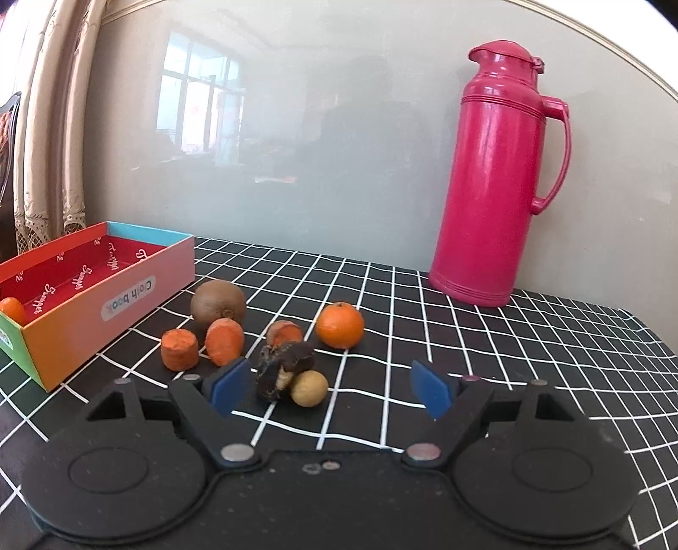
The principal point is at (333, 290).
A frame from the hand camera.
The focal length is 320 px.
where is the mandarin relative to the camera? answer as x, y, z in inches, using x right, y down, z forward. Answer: [0.2, 1.2, 10.3]
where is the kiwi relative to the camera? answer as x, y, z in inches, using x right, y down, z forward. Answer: [-3.7, 0.5, 9.8]
